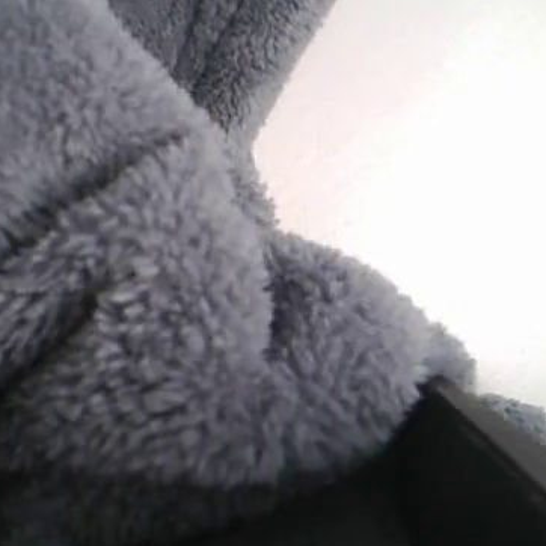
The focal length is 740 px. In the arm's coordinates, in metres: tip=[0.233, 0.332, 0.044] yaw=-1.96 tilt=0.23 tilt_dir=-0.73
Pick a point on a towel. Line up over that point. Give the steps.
Towel: pixel (150, 335)
Where the gripper would land: (186, 467)
Offset right in the picture ≈ -0.008 m
Offset up in the picture ≈ 0.027 m
Picture right, in the arm's axes = (cos(yaw), sin(yaw)) = (cos(-1.96), sin(-1.96)) = (-0.379, -0.925)
Picture up, in the arm's axes = (-sin(yaw), cos(yaw)) = (0.925, -0.379)
Move = offset right × picture right + offset up × picture up = -0.008 × (-0.379, -0.925) + 0.027 × (0.925, -0.379) = (0.028, -0.003) m
Target = tip + move = (0.233, 0.332) + (0.028, -0.003) = (0.261, 0.329) m
Distance to move = √(0.028² + (-0.003)²) = 0.028 m
Lined up already (within 0.02 m)? 0.028 ≥ 0.02, so no
